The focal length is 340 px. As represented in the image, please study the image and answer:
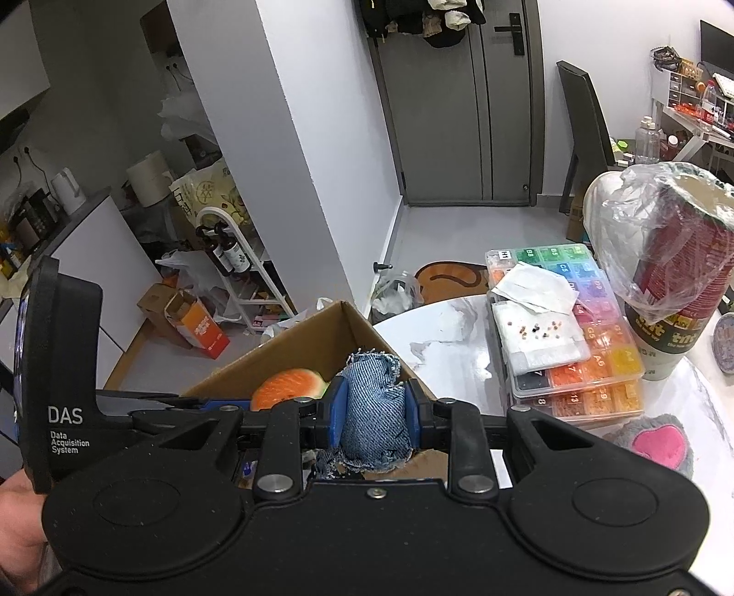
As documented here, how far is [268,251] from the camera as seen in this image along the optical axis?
1078 mm

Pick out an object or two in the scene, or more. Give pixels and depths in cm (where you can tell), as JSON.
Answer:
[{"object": "burger plush", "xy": [288, 390]}, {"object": "pink heart", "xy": [656, 442]}, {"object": "white table", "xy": [440, 330], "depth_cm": 38.7}]

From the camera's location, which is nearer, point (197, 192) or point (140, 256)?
point (197, 192)

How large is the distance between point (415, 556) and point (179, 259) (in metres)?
1.512

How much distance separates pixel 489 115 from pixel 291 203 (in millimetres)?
1119

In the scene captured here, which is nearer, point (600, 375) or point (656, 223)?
point (656, 223)

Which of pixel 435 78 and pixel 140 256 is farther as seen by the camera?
pixel 140 256

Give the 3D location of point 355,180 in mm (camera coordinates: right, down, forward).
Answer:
(-75, -442, 1186)

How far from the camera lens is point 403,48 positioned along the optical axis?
125.1cm

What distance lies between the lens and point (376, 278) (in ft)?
4.703

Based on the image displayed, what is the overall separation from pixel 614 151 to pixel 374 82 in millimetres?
1125

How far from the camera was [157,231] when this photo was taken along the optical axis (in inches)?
62.12

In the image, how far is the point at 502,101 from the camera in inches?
52.84

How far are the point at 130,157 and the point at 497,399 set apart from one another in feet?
7.530

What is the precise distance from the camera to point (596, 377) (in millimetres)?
241

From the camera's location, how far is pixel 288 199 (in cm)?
91.3

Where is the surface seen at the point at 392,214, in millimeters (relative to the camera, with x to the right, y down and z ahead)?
(84, -447, 1706)

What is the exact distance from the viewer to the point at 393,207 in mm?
1705
